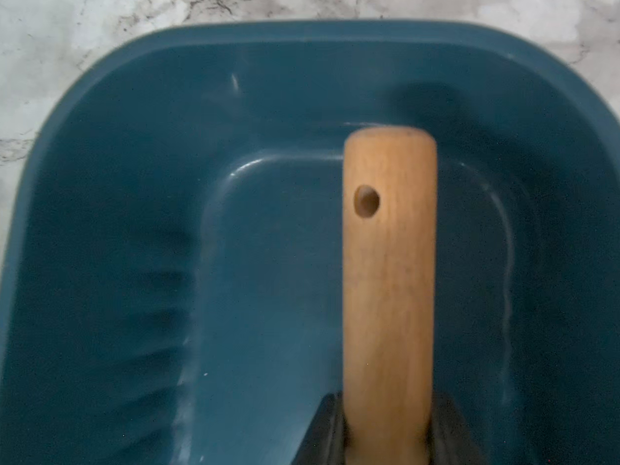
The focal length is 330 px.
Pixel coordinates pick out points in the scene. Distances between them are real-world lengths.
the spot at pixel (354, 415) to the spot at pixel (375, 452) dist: 0.008 m.
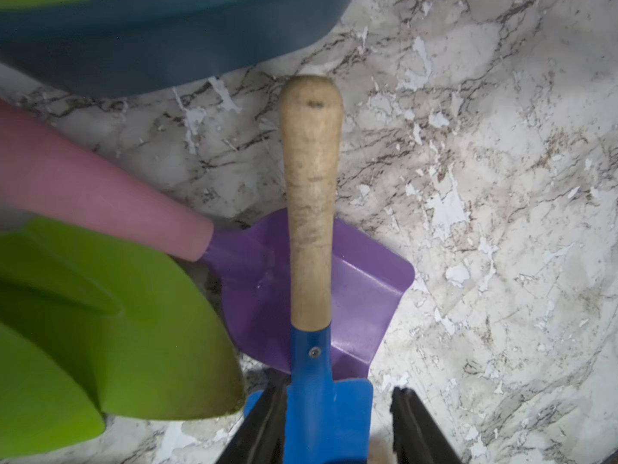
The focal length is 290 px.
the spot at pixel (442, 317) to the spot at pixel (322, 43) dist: 0.153 m.
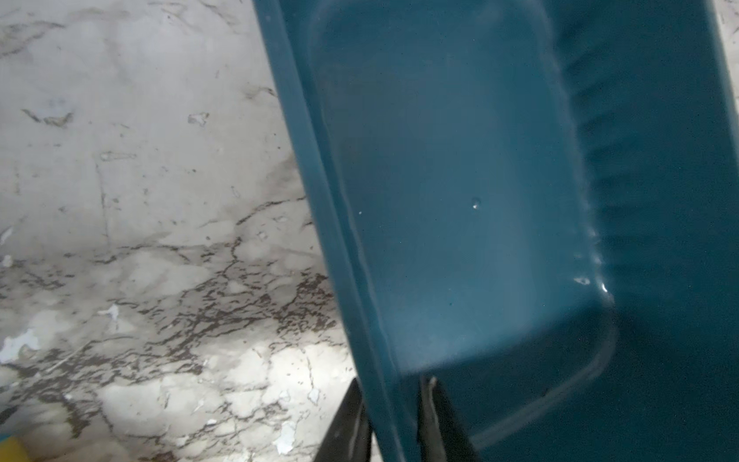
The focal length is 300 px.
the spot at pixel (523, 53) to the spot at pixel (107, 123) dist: 0.193 m.
